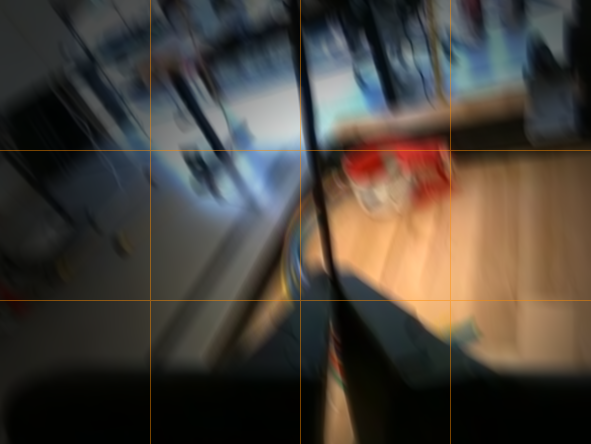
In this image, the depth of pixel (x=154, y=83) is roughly 2.3 meters.
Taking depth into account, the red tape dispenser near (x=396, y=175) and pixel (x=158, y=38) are 2.2 meters apart.
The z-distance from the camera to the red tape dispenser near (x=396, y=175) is 0.5 meters.
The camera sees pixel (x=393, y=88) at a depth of 2.2 meters.
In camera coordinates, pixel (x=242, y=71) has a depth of 3.8 meters.
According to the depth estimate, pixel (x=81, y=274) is 2.7 meters from the camera.
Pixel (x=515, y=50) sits 2.5 meters from the camera.
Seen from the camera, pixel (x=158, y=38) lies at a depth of 2.2 meters.
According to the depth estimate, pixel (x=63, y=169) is 4.3 meters from the camera.
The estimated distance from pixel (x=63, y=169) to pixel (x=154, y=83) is 2.7 meters.
